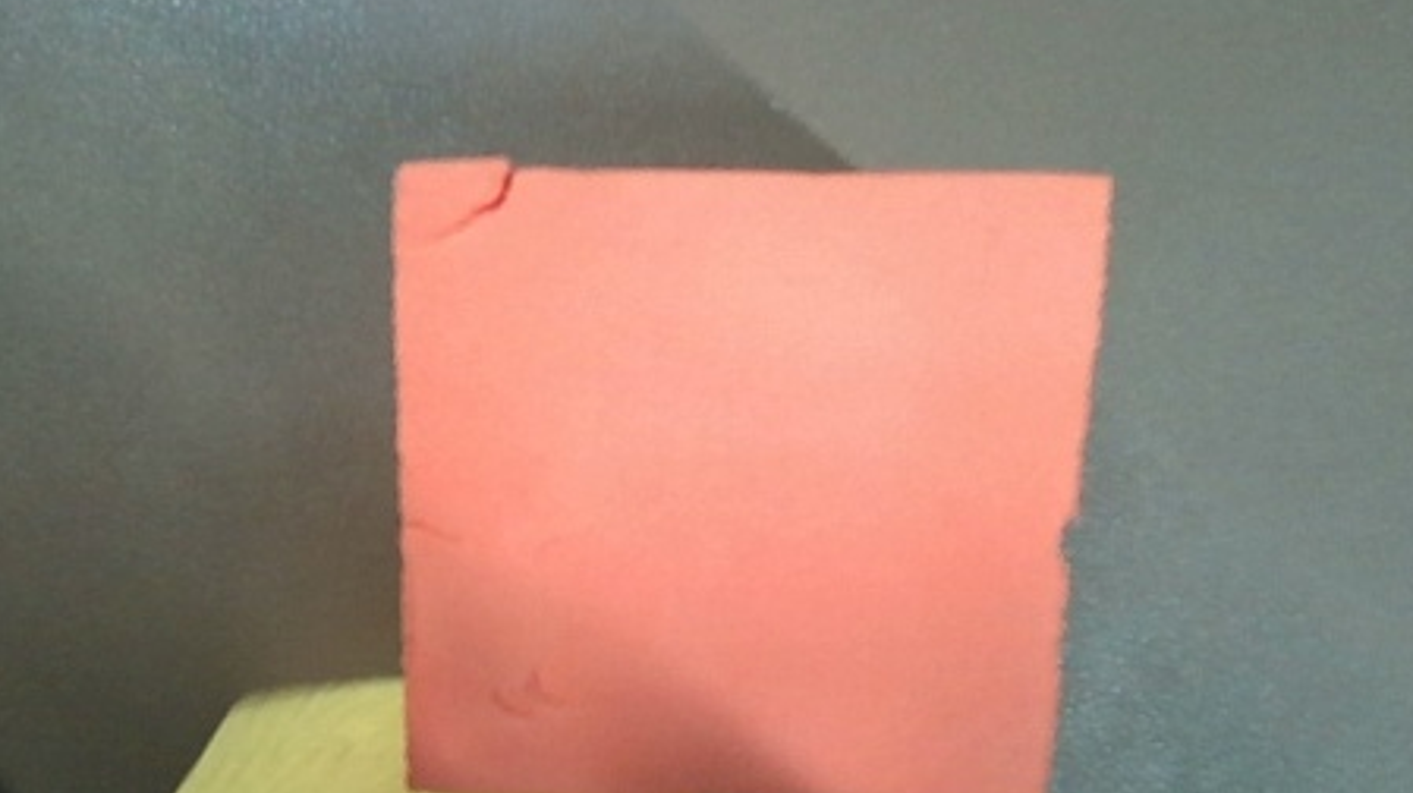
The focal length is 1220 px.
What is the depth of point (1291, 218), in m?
0.162
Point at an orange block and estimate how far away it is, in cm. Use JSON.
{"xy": [741, 432], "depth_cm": 10.8}
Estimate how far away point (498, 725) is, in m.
0.115
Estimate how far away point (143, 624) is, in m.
0.175
